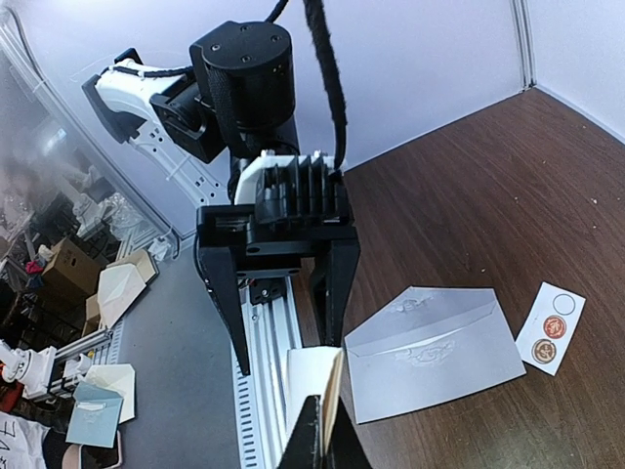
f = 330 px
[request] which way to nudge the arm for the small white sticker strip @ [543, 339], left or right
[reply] right
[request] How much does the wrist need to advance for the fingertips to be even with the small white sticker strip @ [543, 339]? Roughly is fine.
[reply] about 19 centimetres
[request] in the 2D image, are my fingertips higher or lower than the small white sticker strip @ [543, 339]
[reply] lower
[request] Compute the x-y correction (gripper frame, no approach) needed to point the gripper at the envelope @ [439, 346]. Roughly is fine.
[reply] right by 15 centimetres, down by 20 centimetres
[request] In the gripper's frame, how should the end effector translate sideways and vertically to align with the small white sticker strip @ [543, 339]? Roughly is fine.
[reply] right by 28 centimetres, down by 17 centimetres
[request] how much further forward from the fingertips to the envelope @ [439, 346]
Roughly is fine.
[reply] about 24 centimetres
